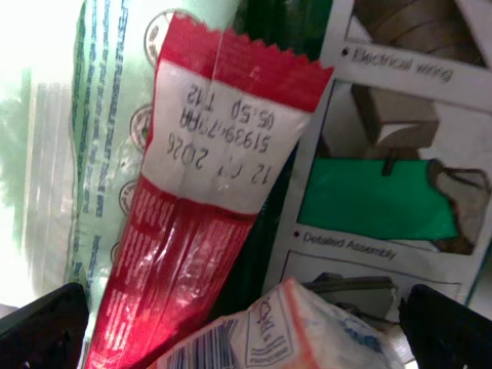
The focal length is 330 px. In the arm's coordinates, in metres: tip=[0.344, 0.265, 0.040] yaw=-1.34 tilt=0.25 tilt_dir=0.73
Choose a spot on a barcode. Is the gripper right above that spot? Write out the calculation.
Barcode: at (206, 353)
Spot straight below the gripper: (239, 302)
Gap right in the picture ≈ -0.006 m
Gap up in the picture ≈ -0.005 m
Picture right, in the arm's axes = (cos(yaw), sin(yaw)) = (cos(-1.34), sin(-1.34)) = (0.229, -0.973)
Picture up, in the arm's axes = (-sin(yaw), cos(yaw)) = (0.973, 0.229)
Move = gap right * picture right + gap up * picture up = -0.006 * (0.229, -0.973) + (-0.005) * (0.973, 0.229) = (-0.006, 0.005) m
Target = tip + move = (0.344, 0.265) + (-0.006, 0.005) = (0.338, 0.270) m
Length of the move = sqrt((-0.006)^2 + 0.005^2) = 0.008 m
Lined up (within 0.02 m)? 0.008 < 0.02, so yes
